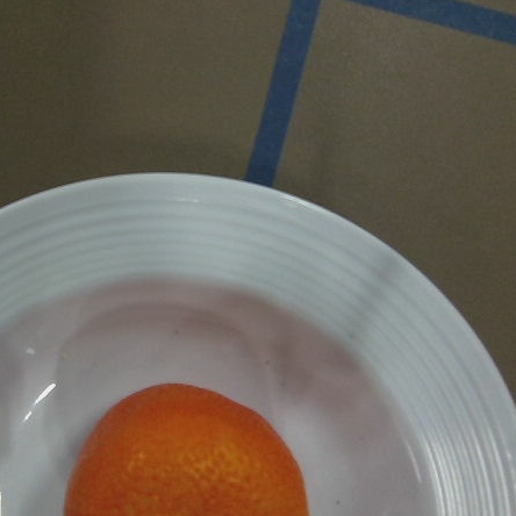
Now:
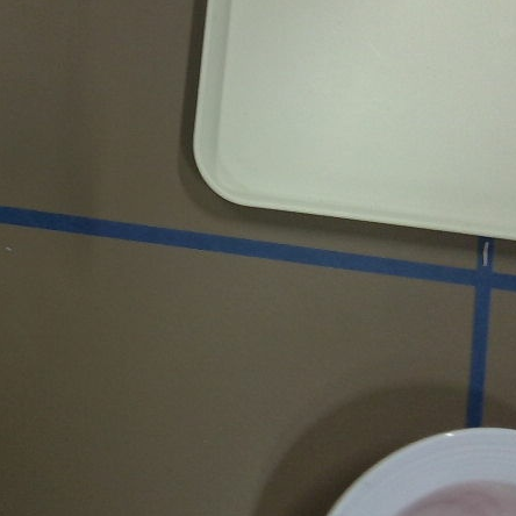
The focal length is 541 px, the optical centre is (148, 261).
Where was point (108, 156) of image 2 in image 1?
out of view
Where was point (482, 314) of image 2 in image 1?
[299, 33]
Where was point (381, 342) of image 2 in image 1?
[109, 56]
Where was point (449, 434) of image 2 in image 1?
[141, 176]
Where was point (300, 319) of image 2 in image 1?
out of view
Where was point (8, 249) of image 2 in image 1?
out of view
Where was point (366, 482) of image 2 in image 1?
out of view
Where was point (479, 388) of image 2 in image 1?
[272, 161]
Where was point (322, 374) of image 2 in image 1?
out of view
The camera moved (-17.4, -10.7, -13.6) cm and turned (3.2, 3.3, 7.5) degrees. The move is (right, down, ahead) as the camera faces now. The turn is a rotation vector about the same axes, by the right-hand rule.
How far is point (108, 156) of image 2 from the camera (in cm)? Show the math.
In image 1: out of view, so can't triangulate
Depth by eye ≈ 32.4 cm
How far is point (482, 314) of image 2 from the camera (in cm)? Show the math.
In image 1: (299, 33)
Lens distortion: small
With the camera's turn undone = (299, 33) rotated by (-3.2, -3.3, -7.5) degrees = (235, 55)
Parallax in y = 55 − 314 = -259 px
Pixels from centre = 55 − 261 = -206 px
Depth = (focal length × move down − pixels from centre × move ahead) / parallax = (541 × (-10.7) − (-206) × (-13.6)) / (-259) = (-5788.7 − 2801.6) / (-259) = -8590.3 / (-259) = 33.2 cm
